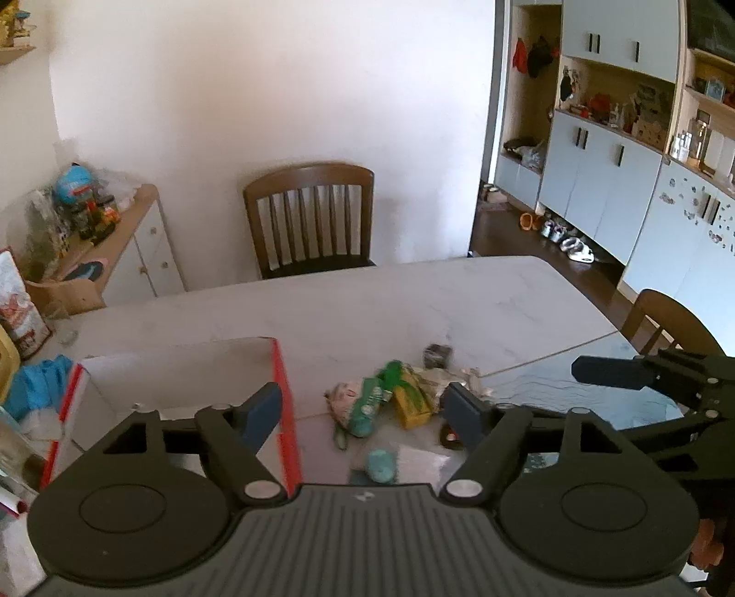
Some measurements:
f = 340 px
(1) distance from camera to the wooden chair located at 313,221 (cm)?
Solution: 119.4 centimetres
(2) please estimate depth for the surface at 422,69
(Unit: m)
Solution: 0.985 metres
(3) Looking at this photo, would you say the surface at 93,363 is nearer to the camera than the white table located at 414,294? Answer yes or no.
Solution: yes
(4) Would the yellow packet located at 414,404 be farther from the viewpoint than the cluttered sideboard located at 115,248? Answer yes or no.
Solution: no
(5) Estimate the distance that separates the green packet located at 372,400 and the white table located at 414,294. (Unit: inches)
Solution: 10.0 inches
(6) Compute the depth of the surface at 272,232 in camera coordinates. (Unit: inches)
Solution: 45.6 inches
